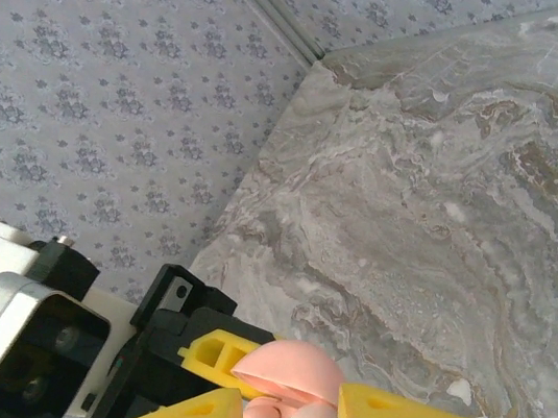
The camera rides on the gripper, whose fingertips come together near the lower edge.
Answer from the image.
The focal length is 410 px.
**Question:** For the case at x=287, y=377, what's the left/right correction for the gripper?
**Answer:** 0.1 cm to the left.

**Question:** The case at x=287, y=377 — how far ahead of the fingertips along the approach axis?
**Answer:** 2.6 cm.

